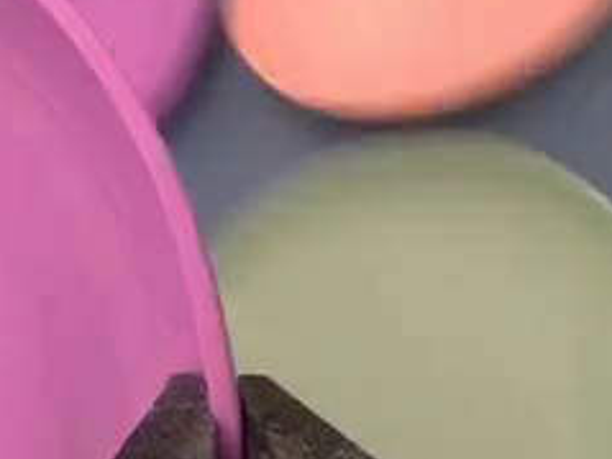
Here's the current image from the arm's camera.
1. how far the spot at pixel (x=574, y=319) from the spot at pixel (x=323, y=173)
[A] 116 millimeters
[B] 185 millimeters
[A] 116 millimeters
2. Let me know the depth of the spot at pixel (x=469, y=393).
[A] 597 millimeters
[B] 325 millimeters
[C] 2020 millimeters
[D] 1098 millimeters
[B] 325 millimeters
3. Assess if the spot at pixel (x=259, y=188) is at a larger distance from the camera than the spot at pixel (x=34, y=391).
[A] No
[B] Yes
[B] Yes
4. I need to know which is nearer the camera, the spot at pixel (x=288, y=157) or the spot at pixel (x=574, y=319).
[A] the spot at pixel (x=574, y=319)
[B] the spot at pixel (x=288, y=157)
[A] the spot at pixel (x=574, y=319)
